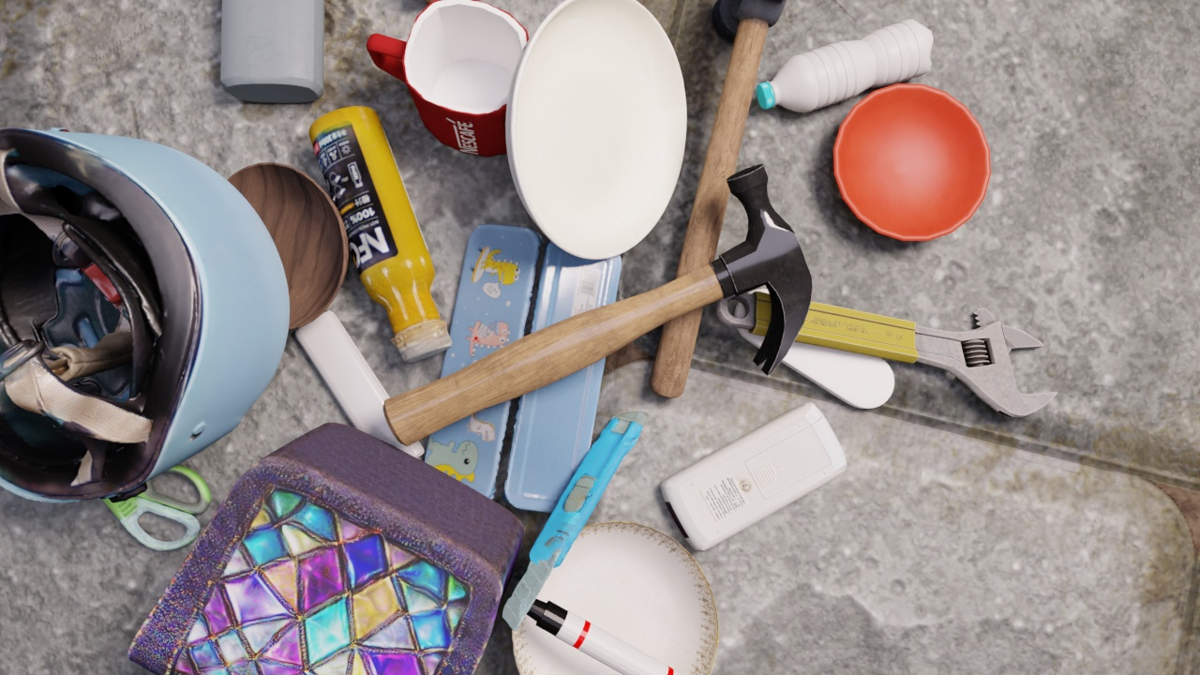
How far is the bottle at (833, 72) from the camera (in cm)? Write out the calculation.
Endpoints: (756, 98), (933, 40)
Physical size ≈ 14.4 cm
Size in the image = √((933 - 756)² + (98 - 40)²) = 186 px
Focal length ≈ 860 px
Distance from the camera = focal length × physical size / size in the image = 860 × 14.4 / 186 = 66.6 cm
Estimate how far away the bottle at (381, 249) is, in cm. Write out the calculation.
Endpoints: (337, 108), (427, 357)
Physical size ≈ 19.5 cm
Size in the image = √((427 - 337)² + (357 - 108)²) = 265 px
Distance from the camera = focal length × physical size / size in the image = 860 × 19.5 / 265 = 63.3 cm
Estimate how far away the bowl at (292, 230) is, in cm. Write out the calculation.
Endpoints: (254, 164), (317, 318)
Physical size ≈ 12.2 cm
Size in the image = √((317 - 254)² + (318 - 164)²) = 166 px
Distance from the camera = focal length × physical size / size in the image = 860 × 12.2 / 166 = 63.2 cm
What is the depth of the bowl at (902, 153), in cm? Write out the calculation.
Endpoints: (832, 159), (990, 159)
Physical size ≈ 12.3 cm
Size in the image = 990 - 832 = 158 px
Distance from the camera = focal length × physical size / size in the image = 860 × 12.3 / 158 = 66.9 cm
